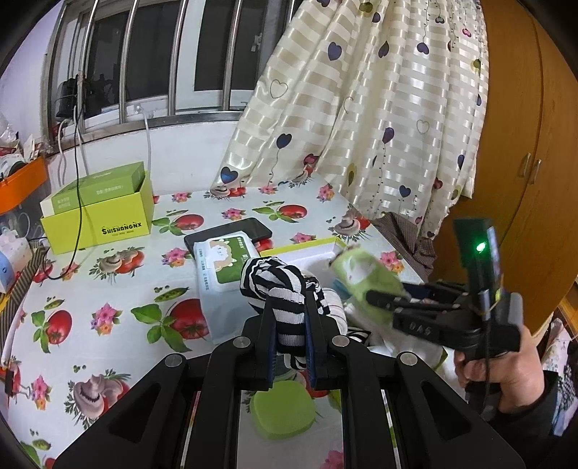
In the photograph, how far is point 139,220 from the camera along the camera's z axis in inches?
14.60

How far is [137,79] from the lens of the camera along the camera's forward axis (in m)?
0.38

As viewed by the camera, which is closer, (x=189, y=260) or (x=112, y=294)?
(x=112, y=294)

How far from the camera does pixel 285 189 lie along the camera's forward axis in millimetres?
628

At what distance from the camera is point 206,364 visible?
0.233 ft

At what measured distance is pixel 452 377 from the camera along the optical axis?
0.20m

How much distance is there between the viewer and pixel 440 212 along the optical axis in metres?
0.77

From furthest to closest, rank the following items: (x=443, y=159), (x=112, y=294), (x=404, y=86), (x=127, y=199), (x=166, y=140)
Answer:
(x=443, y=159) → (x=404, y=86) → (x=166, y=140) → (x=127, y=199) → (x=112, y=294)

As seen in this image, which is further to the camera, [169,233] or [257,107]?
[257,107]

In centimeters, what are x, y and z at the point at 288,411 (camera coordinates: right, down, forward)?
(0.1, 13.4, 13.9)

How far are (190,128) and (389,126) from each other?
62.9cm

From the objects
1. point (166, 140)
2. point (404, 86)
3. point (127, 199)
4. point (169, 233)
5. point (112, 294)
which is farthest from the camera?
point (404, 86)

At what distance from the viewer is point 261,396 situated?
0.15 meters

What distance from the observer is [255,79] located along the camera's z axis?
1.723 feet

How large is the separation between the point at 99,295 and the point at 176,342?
0.17 meters

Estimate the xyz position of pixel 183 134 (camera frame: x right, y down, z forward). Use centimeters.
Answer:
(-26.1, -27.1, 46.8)

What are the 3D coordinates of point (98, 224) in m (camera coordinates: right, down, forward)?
(-0.378, -0.036, 0.323)

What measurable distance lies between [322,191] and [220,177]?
27.3 centimetres

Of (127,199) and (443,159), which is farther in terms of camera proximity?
(443,159)

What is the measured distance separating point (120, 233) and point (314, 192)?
1.586 ft

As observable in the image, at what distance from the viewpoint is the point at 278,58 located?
39.9 centimetres

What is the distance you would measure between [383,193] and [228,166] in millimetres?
577

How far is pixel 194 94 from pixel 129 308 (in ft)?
1.81
